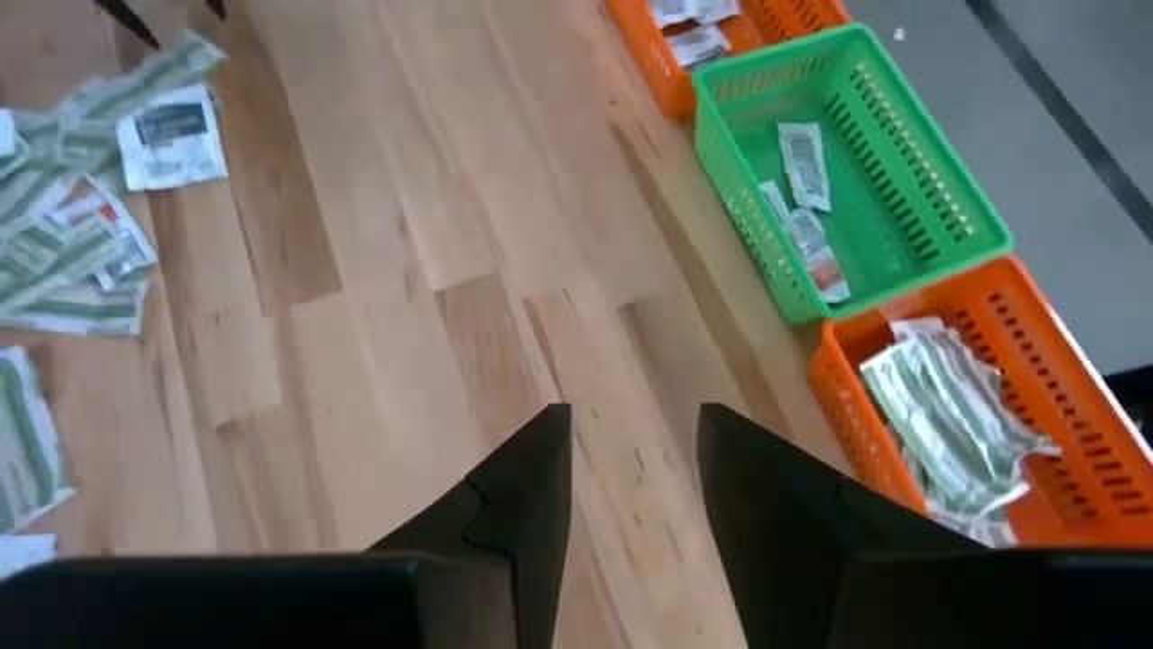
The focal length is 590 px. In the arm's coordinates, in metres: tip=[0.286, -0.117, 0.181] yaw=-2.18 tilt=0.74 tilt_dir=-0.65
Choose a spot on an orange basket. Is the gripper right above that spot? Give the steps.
Orange basket: pixel (1087, 505)
Going straight down, the gripper lands at: (597, 506)
Error right in the picture ≈ 0.237 m
Error up in the picture ≈ -0.001 m
Picture right, in the arm's axes = (cos(yaw), sin(yaw)) = (cos(-2.18), sin(-2.18)) = (-0.572, -0.820)
Picture up, in the arm's axes = (-sin(yaw), cos(yaw)) = (0.820, -0.572)
Move = error right × picture right + error up × picture up = 0.237 × (-0.572, -0.820) + (-0.001) × (0.820, -0.572) = (-0.136, -0.194) m
Target = tip + move = (0.286, -0.117) + (-0.136, -0.194) = (0.150, -0.311) m
Distance to move = √((-0.136)² + (-0.194)²) = 0.237 m
Lined up (within 0.02 m)? 0.237 ≥ 0.02, so no
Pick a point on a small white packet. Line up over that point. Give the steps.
Small white packet: pixel (166, 136)
Going straight down, the gripper lands at: (597, 506)
Error right in the picture ≈ -0.250 m
Error up in the picture ≈ 0.202 m
Picture right, in the arm's axes = (cos(yaw), sin(yaw)) = (cos(-2.18), sin(-2.18)) = (-0.572, -0.820)
Picture up, in the arm's axes = (-sin(yaw), cos(yaw)) = (0.820, -0.572)
Move = error right × picture right + error up × picture up = -0.250 × (-0.572, -0.820) + 0.202 × (0.820, -0.572) = (0.309, 0.089) m
Target = tip + move = (0.286, -0.117) + (0.309, 0.089) = (0.595, -0.028) m
Distance to move = √(0.309² + 0.089²) = 0.322 m
Lined up to begin with (within 0.02 m)? 0.322 ≥ 0.02, so no
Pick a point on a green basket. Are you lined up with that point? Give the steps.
Green basket: pixel (914, 226)
Going straight down, the gripper lands at: (597, 506)
Error right in the picture ≈ 0.180 m
Error up in the picture ≈ 0.150 m
Picture right, in the arm's axes = (cos(yaw), sin(yaw)) = (cos(-2.18), sin(-2.18)) = (-0.572, -0.820)
Picture up, in the arm's axes = (-sin(yaw), cos(yaw)) = (0.820, -0.572)
Move = error right × picture right + error up × picture up = 0.180 × (-0.572, -0.820) + 0.150 × (0.820, -0.572) = (0.020, -0.233) m
Target = tip + move = (0.286, -0.117) + (0.020, -0.233) = (0.306, -0.350) m
Distance to move = √(0.020² + (-0.233)²) = 0.234 m
Lined up (within 0.02 m)? 0.234 ≥ 0.02, so no
